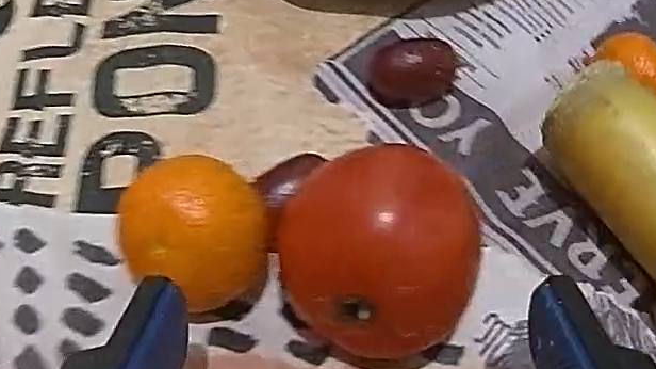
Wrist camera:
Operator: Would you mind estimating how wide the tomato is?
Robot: 44 mm
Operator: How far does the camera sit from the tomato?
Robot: 133 mm
